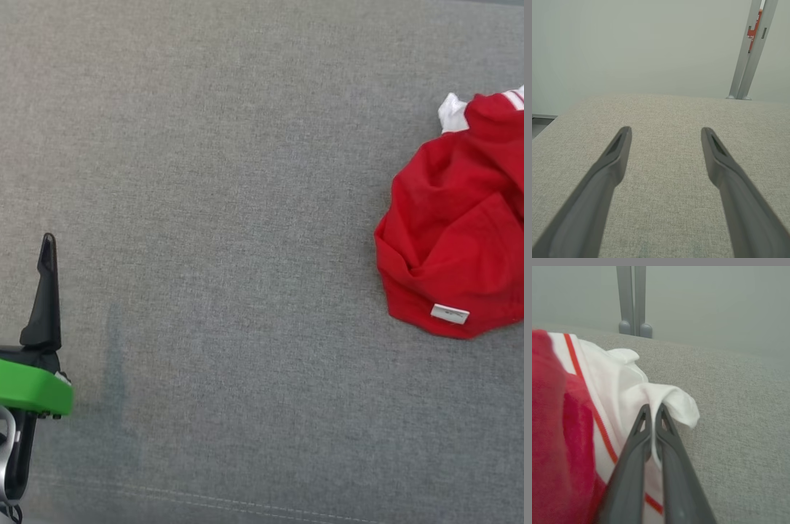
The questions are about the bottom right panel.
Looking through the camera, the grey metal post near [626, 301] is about 50.6cm away.
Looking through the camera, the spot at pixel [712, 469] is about 13.6cm away.
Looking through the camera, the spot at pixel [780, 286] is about 42.1cm away.
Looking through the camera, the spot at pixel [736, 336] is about 52.7cm away.
